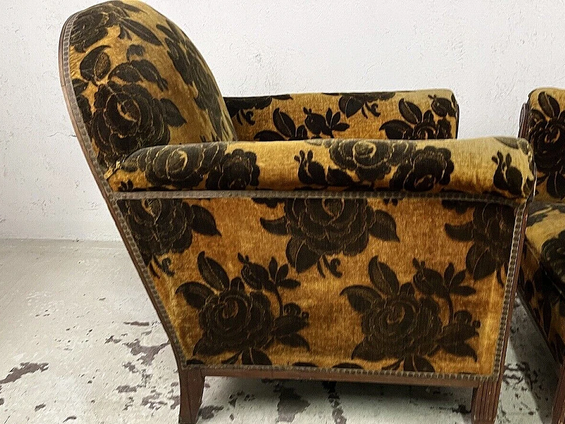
> The surface at [131, 71] is less than 2 m from camera, true? (Y/N)
Y.
> More than 0.8 m between the camera and the armrest cushion seen at [332, 168]? (Y/N)
Y.
> How far off is the wooden chair leg seen at [484, 408] from whoever took this picture?
Its depth is about 1.32 m.
